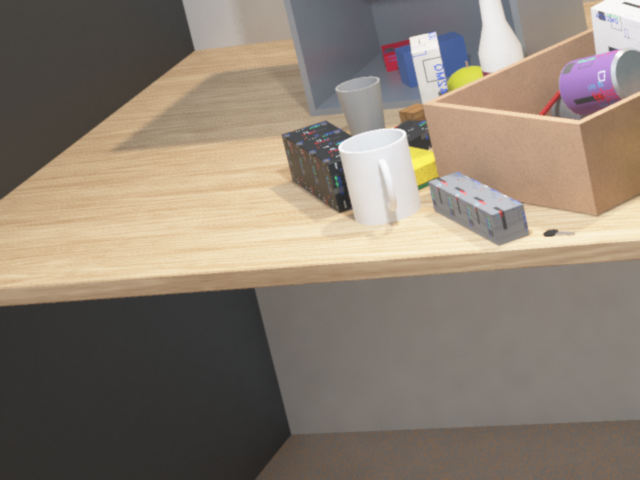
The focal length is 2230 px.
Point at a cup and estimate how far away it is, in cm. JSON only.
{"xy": [362, 104], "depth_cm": 319.4}
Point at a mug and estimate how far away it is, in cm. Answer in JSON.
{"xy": [380, 176], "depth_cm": 290.1}
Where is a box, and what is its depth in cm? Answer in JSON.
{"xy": [479, 208], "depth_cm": 276.7}
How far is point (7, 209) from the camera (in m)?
3.379
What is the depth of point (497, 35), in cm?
304.7
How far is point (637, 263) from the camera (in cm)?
391.6
